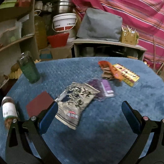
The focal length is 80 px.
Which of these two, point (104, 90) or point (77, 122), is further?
point (104, 90)

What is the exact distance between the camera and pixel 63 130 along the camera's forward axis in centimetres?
14.0

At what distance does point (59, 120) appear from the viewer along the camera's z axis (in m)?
0.16

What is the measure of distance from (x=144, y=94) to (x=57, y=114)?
257 mm

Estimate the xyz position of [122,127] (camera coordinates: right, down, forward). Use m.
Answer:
(0.085, 0.099, 0.131)

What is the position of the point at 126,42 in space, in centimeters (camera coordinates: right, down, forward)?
(42.1, -38.3, 59.9)

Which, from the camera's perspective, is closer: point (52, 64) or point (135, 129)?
point (135, 129)

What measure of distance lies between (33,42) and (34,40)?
18mm

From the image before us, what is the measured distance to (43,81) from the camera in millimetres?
274

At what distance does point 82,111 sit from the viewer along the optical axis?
0.573ft

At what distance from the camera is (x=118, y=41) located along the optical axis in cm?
65.1

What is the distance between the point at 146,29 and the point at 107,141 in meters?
1.40

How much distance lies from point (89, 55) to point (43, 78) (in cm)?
63.5

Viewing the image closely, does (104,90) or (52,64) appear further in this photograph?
(52,64)

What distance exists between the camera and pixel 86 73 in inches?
11.53

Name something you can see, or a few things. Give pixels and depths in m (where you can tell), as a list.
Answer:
- low cabinet [108, 48]: 0.794 m
- orange wrapper [109, 70]: 0.235 m
- green glass [29, 68]
- dark red card [39, 103]: 0.181 m
- grey-and-black snack bag [74, 102]: 0.173 m
- yellow box [126, 74]: 0.244 m

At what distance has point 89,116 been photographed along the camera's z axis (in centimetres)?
16.4

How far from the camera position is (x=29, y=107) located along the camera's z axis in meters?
0.17
